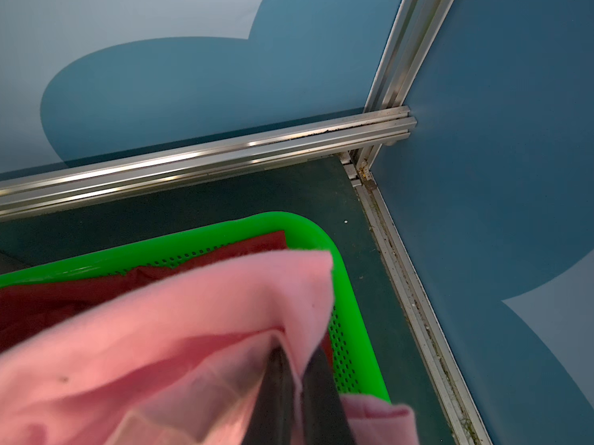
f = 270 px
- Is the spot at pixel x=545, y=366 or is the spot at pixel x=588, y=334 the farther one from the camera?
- the spot at pixel x=545, y=366
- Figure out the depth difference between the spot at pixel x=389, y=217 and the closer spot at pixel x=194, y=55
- around 18.4 cm
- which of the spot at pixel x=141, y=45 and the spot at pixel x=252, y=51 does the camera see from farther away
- the spot at pixel x=252, y=51
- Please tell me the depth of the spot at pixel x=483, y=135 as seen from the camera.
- around 26.3 cm
